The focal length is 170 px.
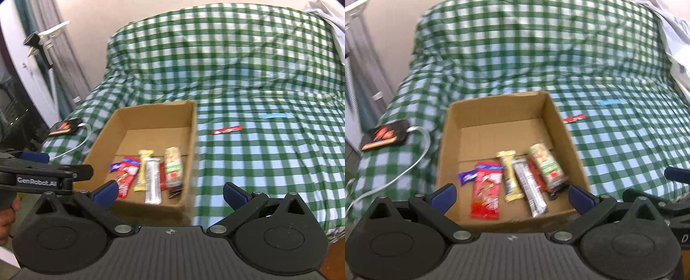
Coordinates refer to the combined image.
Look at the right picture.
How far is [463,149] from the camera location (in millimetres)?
470

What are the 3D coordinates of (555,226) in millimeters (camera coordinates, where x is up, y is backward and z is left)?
(-165, -295, -73)

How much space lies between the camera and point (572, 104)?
0.621 m

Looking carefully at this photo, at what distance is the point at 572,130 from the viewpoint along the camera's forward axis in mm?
544

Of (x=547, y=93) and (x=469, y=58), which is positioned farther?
(x=469, y=58)

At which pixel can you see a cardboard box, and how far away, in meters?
(495, 137), 0.499 meters

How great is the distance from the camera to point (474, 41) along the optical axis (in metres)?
0.603

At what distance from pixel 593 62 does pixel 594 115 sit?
29.5 centimetres

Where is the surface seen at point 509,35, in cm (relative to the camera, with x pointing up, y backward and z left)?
(42.8, -60.4, 2.9)

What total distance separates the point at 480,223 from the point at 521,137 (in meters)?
0.294

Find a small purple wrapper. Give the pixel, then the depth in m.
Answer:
(466, 176), 0.399 m

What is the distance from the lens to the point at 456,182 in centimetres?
39.0

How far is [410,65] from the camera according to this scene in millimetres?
669

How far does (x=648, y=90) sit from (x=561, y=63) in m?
0.495

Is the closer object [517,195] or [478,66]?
[517,195]

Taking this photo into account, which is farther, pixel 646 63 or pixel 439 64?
pixel 646 63

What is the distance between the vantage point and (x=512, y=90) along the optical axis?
686 mm

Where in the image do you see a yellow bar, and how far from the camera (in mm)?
(510,175), 380 mm

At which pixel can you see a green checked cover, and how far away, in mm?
(611, 140), 505 mm

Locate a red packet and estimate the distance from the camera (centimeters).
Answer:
[487, 192], 36.8 centimeters

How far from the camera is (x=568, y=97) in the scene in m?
0.647

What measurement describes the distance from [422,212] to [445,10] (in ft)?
2.486

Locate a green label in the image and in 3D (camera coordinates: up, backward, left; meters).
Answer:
(547, 168), at (-0.063, -0.373, -0.067)
